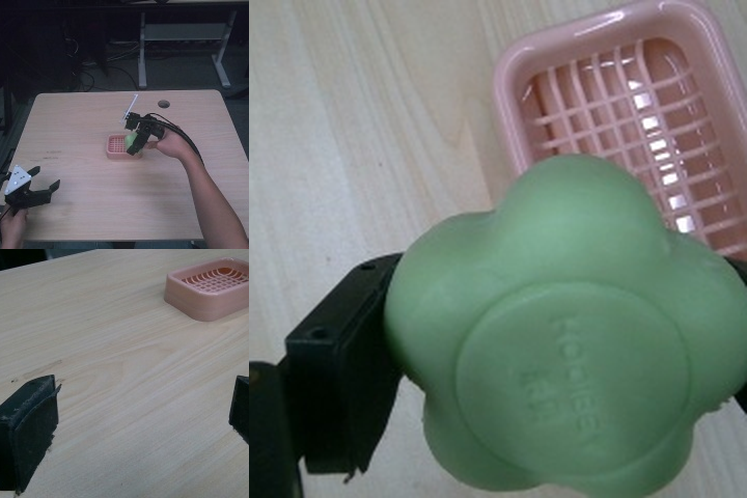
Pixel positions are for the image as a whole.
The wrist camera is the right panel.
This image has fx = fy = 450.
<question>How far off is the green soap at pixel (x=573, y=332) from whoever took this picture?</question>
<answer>Looks like 6.3 centimeters.</answer>
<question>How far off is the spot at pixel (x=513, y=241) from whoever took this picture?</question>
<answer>Looks like 6.4 centimeters.</answer>
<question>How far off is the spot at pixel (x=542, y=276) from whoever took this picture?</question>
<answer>Looks like 6.3 centimeters.</answer>
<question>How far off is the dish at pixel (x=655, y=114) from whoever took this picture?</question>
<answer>Looks like 16.8 centimeters.</answer>
